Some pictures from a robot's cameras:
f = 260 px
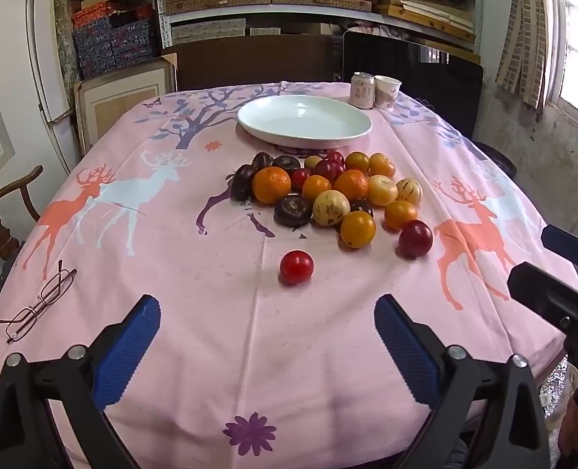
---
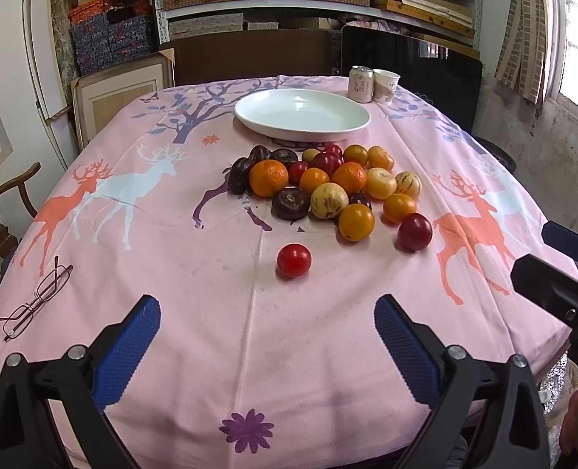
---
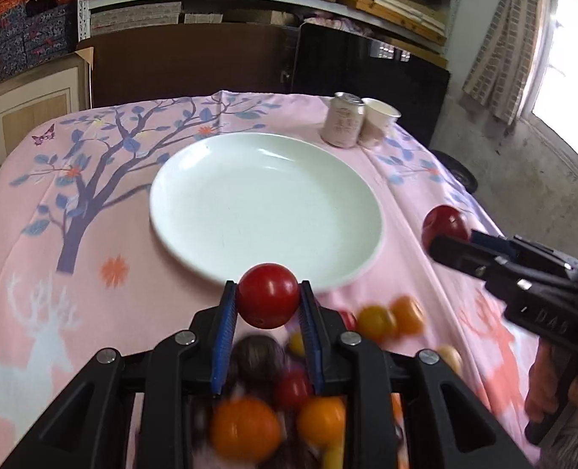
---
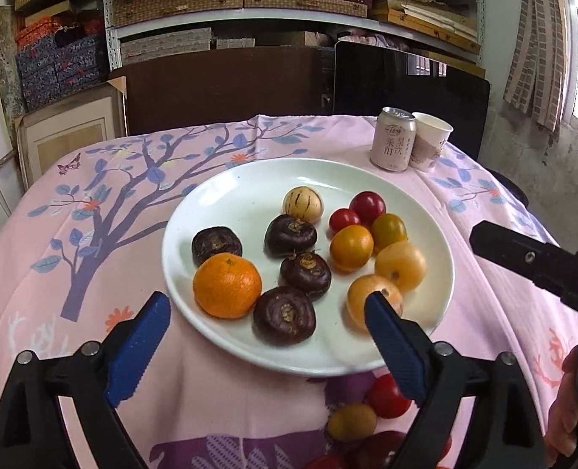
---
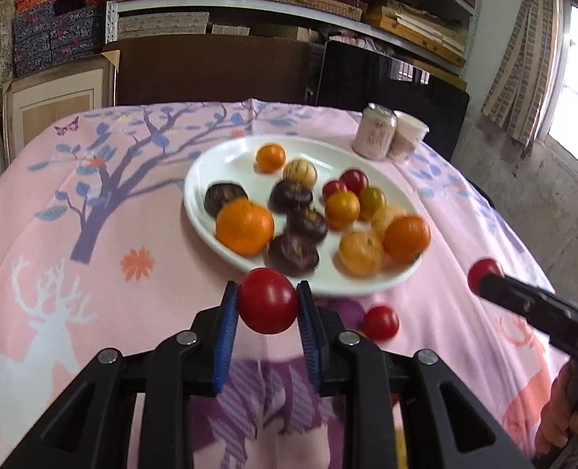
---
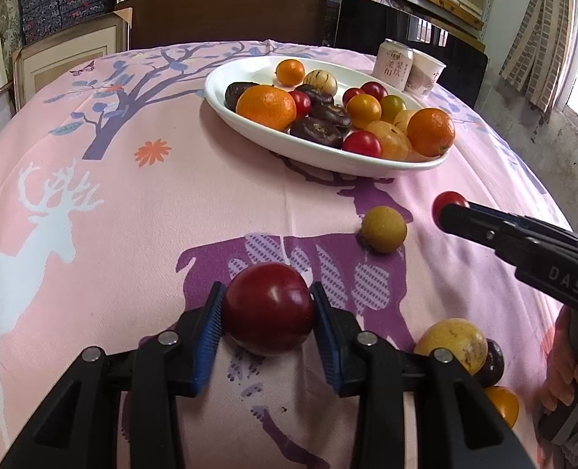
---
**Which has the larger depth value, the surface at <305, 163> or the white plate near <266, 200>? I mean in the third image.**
surface at <305, 163>

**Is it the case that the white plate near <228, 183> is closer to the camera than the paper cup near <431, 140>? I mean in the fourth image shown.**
yes

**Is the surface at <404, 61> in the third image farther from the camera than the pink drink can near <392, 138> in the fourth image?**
yes

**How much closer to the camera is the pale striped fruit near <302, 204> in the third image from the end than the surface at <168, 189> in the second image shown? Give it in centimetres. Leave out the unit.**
8

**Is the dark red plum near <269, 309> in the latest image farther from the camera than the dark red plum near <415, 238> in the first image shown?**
no

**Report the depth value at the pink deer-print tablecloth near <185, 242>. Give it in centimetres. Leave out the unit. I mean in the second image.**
26

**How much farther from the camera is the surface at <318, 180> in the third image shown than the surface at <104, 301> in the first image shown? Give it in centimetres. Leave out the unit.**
14

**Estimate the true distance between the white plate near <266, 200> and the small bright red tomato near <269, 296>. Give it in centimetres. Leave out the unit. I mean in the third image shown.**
21

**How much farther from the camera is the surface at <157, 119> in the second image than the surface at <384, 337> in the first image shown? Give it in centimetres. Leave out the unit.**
39

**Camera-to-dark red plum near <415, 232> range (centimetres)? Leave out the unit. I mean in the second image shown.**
24

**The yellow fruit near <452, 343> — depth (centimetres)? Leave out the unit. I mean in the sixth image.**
10

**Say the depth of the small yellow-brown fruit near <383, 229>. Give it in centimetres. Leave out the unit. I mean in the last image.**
15

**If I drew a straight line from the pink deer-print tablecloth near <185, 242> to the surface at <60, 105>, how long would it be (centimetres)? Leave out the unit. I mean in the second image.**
152

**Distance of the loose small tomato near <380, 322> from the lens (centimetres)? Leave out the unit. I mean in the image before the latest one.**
18

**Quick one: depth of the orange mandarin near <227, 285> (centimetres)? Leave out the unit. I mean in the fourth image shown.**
16

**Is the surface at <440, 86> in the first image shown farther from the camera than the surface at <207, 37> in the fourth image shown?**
yes

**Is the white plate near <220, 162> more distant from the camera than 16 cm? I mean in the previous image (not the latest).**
yes

